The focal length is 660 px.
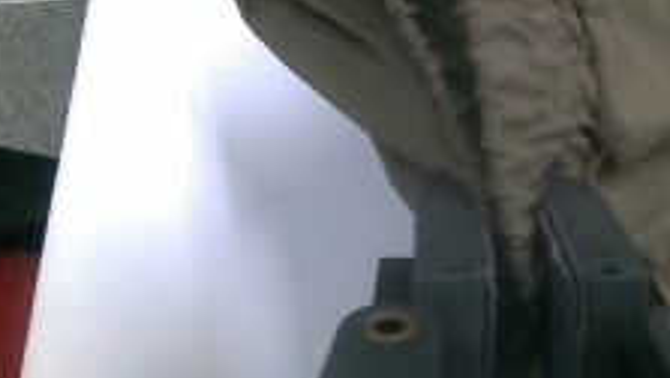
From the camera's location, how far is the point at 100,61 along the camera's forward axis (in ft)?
0.687

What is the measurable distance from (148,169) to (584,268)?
0.459 feet

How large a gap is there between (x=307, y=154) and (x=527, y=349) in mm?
111

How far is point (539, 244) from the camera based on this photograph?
0.292 feet

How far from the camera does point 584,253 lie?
0.249 feet

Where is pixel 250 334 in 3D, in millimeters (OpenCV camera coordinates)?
(-19, 35, 161)

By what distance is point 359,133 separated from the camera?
0.194 meters

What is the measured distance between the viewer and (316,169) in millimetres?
187

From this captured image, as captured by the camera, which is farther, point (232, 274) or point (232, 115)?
point (232, 115)

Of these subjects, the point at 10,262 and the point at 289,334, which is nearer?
the point at 289,334

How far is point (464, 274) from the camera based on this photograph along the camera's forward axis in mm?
76

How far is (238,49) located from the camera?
0.214 m

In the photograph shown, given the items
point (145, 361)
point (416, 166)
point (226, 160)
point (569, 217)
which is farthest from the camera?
point (226, 160)

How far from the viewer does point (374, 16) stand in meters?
0.121

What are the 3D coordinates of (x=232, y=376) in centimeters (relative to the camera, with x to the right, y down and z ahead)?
(-2.3, 4.3, 15.5)

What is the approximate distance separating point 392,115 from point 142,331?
0.276 ft

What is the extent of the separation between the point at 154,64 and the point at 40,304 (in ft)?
0.262

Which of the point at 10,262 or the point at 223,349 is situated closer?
the point at 223,349

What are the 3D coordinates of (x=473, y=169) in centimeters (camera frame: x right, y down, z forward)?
(2.1, -0.3, 9.6)

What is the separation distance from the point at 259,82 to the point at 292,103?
13mm

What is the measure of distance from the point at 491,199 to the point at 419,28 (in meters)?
0.031

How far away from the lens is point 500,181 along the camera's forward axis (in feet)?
0.300

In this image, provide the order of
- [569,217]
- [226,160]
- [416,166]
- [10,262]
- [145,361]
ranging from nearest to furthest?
[569,217] < [416,166] < [145,361] < [226,160] < [10,262]
